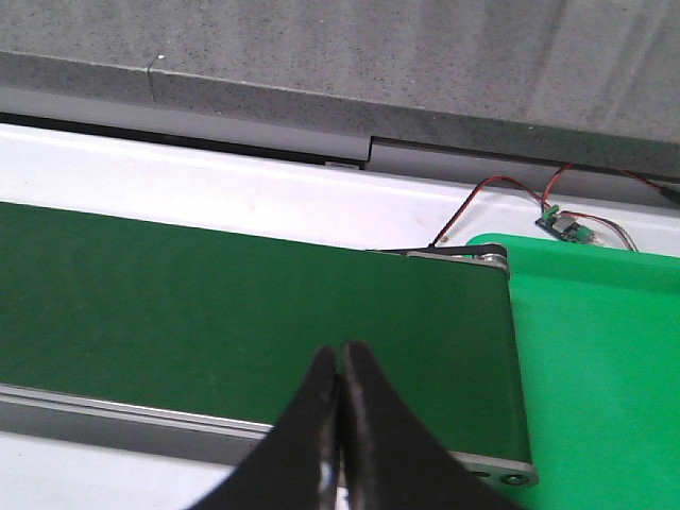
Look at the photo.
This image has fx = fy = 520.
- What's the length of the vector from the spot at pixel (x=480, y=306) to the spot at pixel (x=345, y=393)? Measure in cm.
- 29.9 centimeters.
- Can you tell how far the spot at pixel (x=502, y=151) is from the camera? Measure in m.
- 0.523 meters.
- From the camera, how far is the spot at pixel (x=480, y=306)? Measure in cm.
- 37.1 centimeters.
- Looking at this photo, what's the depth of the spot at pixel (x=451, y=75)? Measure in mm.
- 549 millimeters.
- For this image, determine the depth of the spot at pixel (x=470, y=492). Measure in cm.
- 6.2 centimeters.
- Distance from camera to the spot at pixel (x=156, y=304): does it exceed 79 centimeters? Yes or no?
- No.
